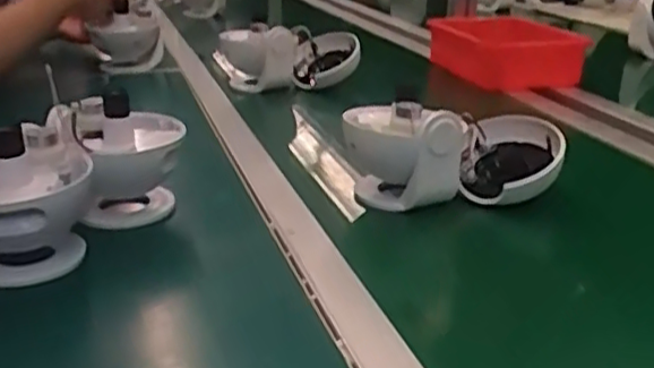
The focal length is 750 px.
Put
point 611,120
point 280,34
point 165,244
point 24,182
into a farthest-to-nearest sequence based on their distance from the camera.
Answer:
point 280,34, point 611,120, point 165,244, point 24,182

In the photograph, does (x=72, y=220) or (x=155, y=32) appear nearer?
(x=72, y=220)

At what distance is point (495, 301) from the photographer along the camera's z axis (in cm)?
81.8

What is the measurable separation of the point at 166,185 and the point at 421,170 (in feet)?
0.781

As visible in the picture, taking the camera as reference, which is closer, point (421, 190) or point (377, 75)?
point (421, 190)

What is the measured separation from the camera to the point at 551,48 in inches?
44.52

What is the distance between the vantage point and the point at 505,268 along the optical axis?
794mm

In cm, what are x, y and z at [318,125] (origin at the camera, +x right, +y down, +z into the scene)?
(-1.4, -9.7, 123.1)

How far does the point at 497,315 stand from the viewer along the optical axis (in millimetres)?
825

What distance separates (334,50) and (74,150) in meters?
0.611

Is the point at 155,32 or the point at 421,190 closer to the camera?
the point at 421,190

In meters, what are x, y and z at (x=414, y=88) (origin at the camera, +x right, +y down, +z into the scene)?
(0.154, -0.167, 1.319)

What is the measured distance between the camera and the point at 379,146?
2.387 feet

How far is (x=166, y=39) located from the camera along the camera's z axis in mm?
1179

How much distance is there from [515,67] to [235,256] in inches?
28.55

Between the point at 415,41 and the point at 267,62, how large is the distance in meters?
1.484

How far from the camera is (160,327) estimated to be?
0.557 meters

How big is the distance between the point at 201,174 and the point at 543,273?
368 mm

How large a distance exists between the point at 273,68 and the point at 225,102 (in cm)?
21.3

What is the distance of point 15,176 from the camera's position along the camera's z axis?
579mm

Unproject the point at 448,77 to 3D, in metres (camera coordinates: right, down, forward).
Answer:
(0.199, -0.174, 1.226)

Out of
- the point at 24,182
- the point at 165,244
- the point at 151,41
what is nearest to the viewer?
the point at 24,182

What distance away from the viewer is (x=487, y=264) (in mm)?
794
